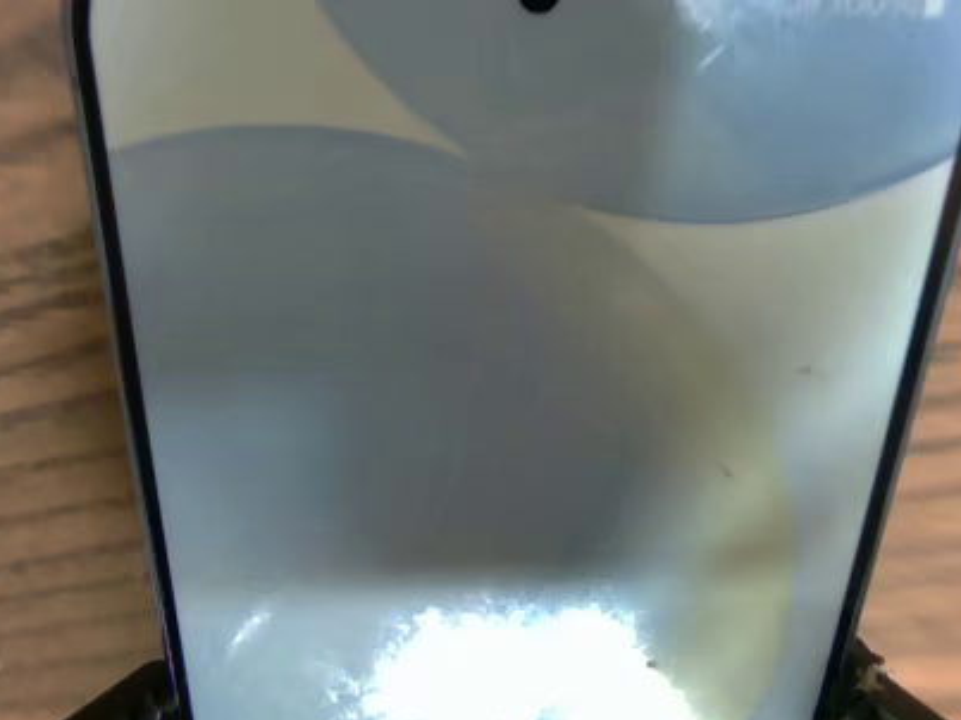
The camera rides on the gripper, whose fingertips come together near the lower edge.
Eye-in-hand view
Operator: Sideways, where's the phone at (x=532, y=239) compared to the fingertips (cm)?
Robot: Something like 0.7 centimeters to the right.
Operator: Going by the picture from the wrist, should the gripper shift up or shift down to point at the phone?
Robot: Head up to aim at the phone.
